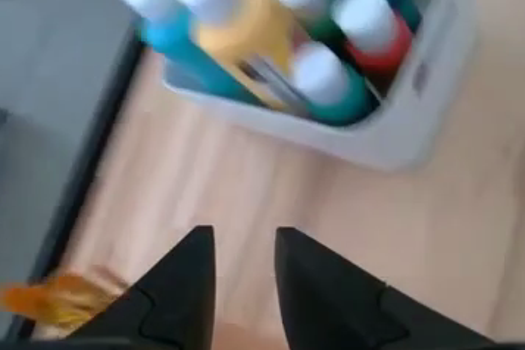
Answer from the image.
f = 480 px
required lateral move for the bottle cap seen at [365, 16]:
right
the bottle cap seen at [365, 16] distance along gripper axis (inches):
7
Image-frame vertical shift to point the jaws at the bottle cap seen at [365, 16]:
up
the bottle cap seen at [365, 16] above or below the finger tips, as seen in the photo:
above
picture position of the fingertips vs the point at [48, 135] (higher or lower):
lower
